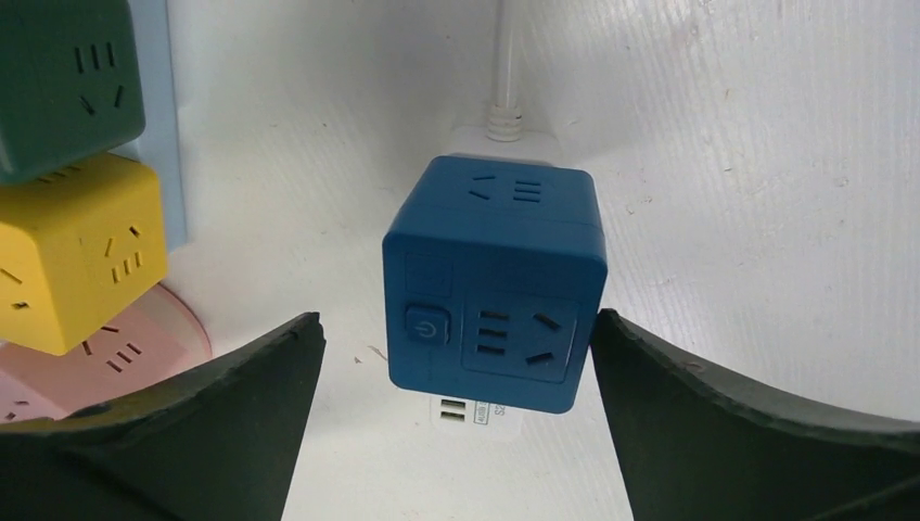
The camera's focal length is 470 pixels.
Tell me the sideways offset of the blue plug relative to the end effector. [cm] right 1.1 cm
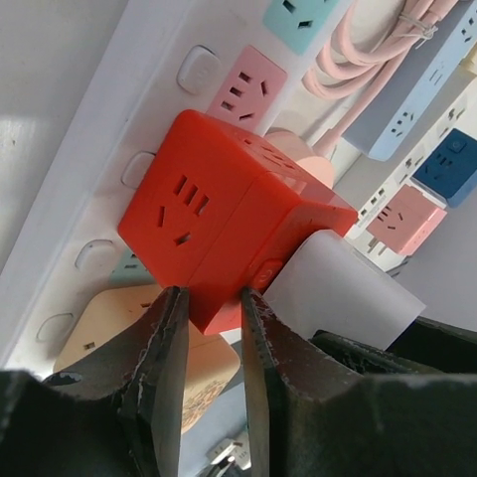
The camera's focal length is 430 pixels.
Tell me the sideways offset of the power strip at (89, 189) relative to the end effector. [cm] left 4.4 cm
